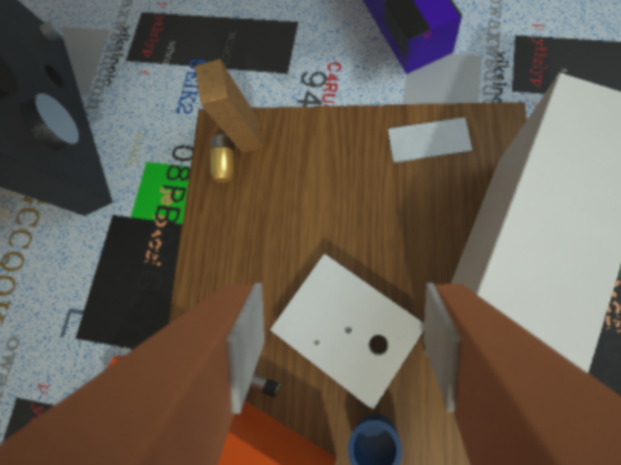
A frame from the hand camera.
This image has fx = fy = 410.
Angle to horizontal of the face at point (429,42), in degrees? 90
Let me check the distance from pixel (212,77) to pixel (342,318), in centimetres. 19.3
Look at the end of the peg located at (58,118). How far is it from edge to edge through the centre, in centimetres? 4.1
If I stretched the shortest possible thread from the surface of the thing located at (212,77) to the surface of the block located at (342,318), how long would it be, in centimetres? 11.5
